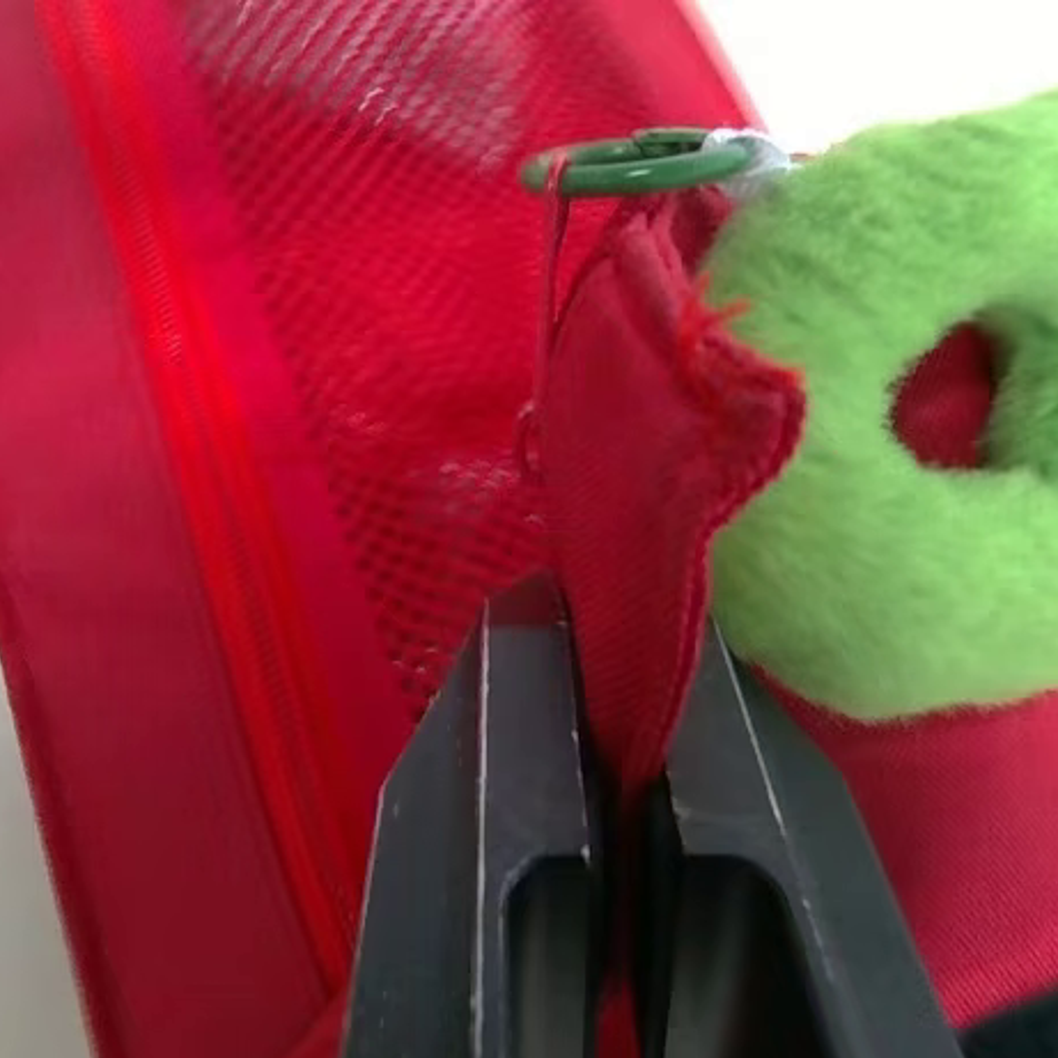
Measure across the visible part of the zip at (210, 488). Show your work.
Real size ~ 1.1 cm
Endpoints: (185, 496), (256, 476)
Size in the image = sqrt((256 - 185)**2 + (496 - 476)**2) = 74 px
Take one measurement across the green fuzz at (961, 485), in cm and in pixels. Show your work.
Real size ~ 5.6 cm
Endpoints: (956, 117), (965, 702)
Size in the image = sqrt((965 - 956)**2 + (702 - 117)**2) = 585 px
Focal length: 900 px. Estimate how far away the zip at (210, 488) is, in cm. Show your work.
Distance = focal length * real size / size in the image = 900 * 1.1 / 74 = 13.4 cm
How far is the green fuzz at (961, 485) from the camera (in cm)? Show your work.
Distance = focal length * real size / size in the image = 900 * 5.6 / 585 = 8.6 cm
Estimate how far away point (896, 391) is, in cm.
9.1
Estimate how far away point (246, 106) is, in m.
0.154
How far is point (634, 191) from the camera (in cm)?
8.2
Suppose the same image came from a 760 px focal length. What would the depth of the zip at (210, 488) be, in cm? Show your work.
Distance = focal length * real size / size in the image = 760 * 1.1 / 74 = 11.3 cm
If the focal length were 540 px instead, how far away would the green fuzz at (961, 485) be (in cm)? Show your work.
Distance = focal length * real size / size in the image = 540 * 5.6 / 585 = 5.2 cm
